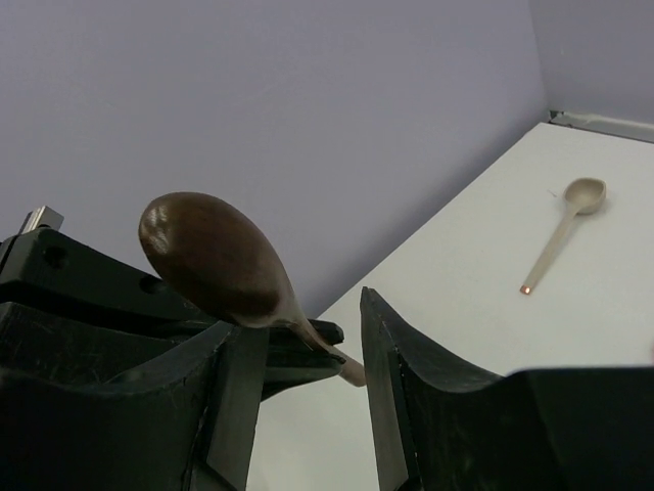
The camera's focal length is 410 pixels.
The surface at 6,201 sits 40.6 centimeters from the camera.
Along the camera's viewing axis, the surface at 115,135 is 42.6 centimeters out.
The surface at 435,296 lies at roughly 54.2 centimeters from the camera.
Seen from the camera, the surface at 494,189 lies at a depth of 62.0 centimeters.
The surface at 387,230 sits 65.4 centimeters from the camera.
The surface at 6,201 lies at a distance from the surface at 115,135 of about 12.6 centimeters.
The scene depth at the surface at 459,199 is 64.2 centimeters.
